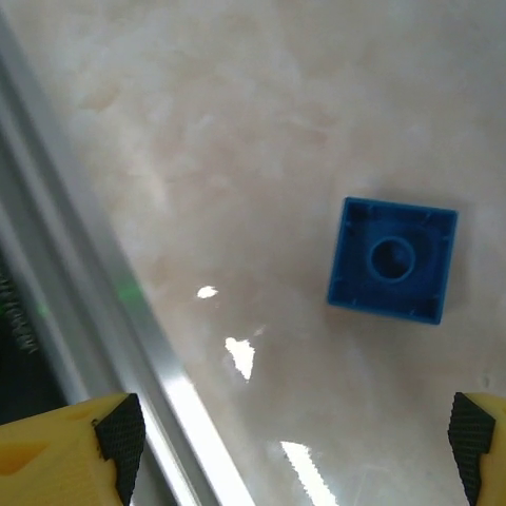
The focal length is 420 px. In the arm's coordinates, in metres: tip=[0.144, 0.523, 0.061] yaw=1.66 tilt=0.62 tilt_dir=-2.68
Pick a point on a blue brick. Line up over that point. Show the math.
Blue brick: at (393, 259)
Where the gripper would land: (332, 379)
Gap right in the image ≈ 0.021 m
Gap up in the image ≈ 0.038 m
Image right, in the arm's axes = (cos(yaw), sin(yaw)) = (cos(1.66), sin(1.66)) = (-0.089, 0.996)
Image up, in the arm's axes = (-sin(yaw), cos(yaw)) = (-0.996, -0.089)
Move = gap right × image right + gap up × image up = 0.021 × (-0.089, 0.996) + 0.038 × (-0.996, -0.089) = (-0.040, 0.018) m
New position = tip + move = (0.144, 0.523) + (-0.040, 0.018) = (0.104, 0.541) m
Distance to move = √((-0.040)² + 0.018²) = 0.044 m
Already lined up (within 0.02 m)? 0.044 ≥ 0.02, so no
